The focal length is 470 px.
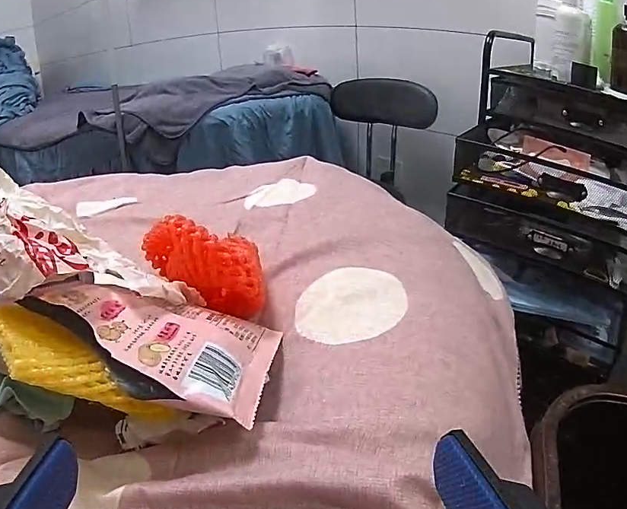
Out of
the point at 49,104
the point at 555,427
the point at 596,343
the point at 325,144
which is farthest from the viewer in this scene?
the point at 49,104

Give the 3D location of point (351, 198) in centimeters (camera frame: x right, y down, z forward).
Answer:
(3.4, -4.9, 41.4)

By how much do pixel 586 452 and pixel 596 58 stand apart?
696 millimetres

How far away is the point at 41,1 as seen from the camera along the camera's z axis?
2.295 m

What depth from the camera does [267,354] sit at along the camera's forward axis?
23.9cm

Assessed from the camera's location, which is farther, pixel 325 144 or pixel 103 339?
pixel 325 144

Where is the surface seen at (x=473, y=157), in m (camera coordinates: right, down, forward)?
(0.251, -0.155, 0.693)

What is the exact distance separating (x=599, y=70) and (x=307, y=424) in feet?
2.686

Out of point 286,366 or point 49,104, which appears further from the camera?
point 49,104

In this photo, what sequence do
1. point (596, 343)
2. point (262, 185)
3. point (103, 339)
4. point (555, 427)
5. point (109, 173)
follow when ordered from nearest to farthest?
point (103, 339) → point (555, 427) → point (262, 185) → point (596, 343) → point (109, 173)

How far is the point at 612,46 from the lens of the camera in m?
0.629

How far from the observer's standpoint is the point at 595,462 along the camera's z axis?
304 millimetres

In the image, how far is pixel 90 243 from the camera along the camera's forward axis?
0.704 feet

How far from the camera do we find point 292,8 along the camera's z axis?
1.415 metres

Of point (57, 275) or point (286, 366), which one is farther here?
point (286, 366)

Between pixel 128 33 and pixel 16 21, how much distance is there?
3.947ft

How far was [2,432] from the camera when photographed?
0.662ft

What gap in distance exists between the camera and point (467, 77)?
1.187 metres

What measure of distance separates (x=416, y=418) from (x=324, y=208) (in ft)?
0.735

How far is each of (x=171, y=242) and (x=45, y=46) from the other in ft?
9.974

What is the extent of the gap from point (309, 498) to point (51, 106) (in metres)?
2.049

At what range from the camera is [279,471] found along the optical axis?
16.2 centimetres

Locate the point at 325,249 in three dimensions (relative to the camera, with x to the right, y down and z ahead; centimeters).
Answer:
(0.8, -0.4, 33.1)
